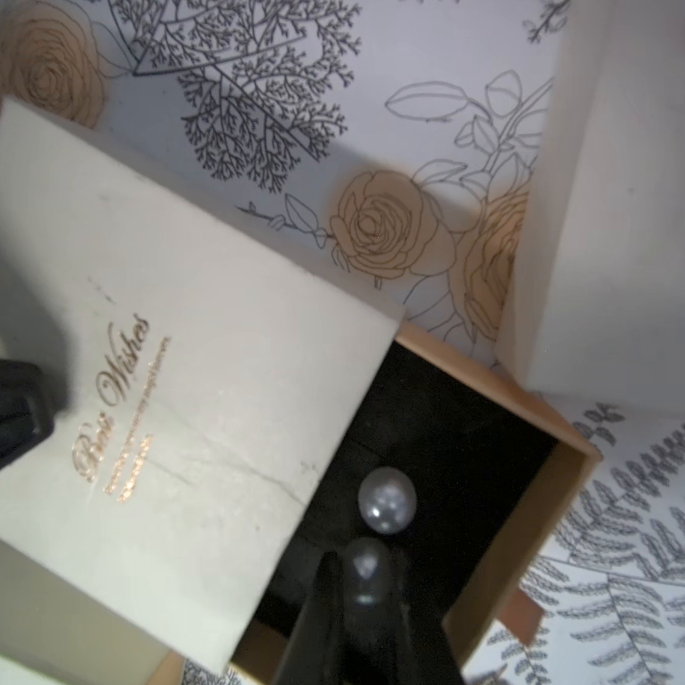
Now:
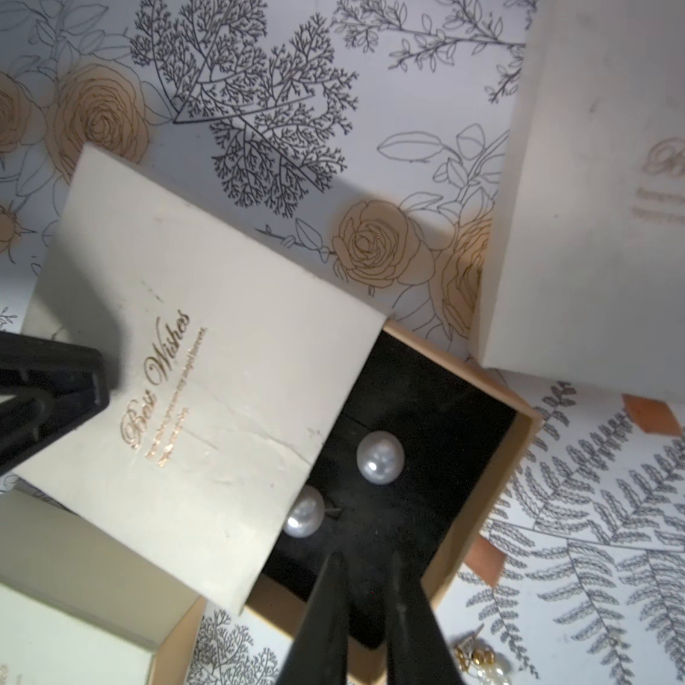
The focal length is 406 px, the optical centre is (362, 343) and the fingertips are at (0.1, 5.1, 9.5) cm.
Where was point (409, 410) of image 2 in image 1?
[425, 434]
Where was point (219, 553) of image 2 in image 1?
[195, 604]
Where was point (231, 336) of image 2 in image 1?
[201, 346]
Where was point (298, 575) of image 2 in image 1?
[289, 617]
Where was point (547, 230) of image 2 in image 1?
[618, 210]
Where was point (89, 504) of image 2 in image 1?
[40, 544]
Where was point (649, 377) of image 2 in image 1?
out of view
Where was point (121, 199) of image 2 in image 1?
[56, 173]
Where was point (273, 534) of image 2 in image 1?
[261, 584]
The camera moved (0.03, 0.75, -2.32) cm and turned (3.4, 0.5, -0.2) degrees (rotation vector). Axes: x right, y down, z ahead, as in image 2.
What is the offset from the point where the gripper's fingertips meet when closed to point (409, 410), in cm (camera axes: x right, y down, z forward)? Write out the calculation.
In image 1: (425, 434)
Lens distortion: small
Corrected for the turn = (425, 434) rotated by (-3.4, -0.5, 0.2) degrees = (422, 460)
Shift in y = 460 − 410 = 50 px
Pixels from centre = 460 − 343 = 117 px
Depth = (focal length × move down − pixels from centre × move ahead) / shift = (406 × 0.75 − 117 × (-2.32)) / 50 = (304.5 − (-271.44)) / 50 = 575.94 / 50 = 11.5 cm
Right of the camera = (x − centre x) × depth / focal length = (409 − 362) × 11.5 / 406 = 1.3 cm
Down from the camera = (y − centre y) × depth / focal length = (410 − 343) × 11.5 / 406 = 1.9 cm
From the fingertips = (right, down, depth) − fingertips = (1.3, 1.9, 11.5) − (0.1, 5.1, 9.5) = (1.2, -3.2, 2.0) cm
Would closing now pinch that exact spot? no
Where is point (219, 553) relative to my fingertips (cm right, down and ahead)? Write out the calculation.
In image 1: (195, 604)
Lens distortion: small
Corrected for the turn = (195, 604) rotated by (-3.4, -0.5, 0.2) degrees = (183, 640)
Shift in y = 640 − 553 = 87 px
Pixels from centre = 640 − 343 = 297 px
Depth = (focal length × move down − pixels from centre × move ahead) / shift = (406 × 0.75 − 297 × (-2.32)) / 87 = (304.5 − (-689.04)) / 87 = 993.54 / 87 = 11.4 cm
Right of the camera ≈ -4.0 cm
Down from the camera ≈ 5.5 cm
From the fingertips = (right, down, depth) − fingertips = (-4.0, 5.5, 11.4) − (0.1, 5.1, 9.5) = (-4.1, 0.4, 1.9) cm
Would closing now pinch that exact spot? maybe
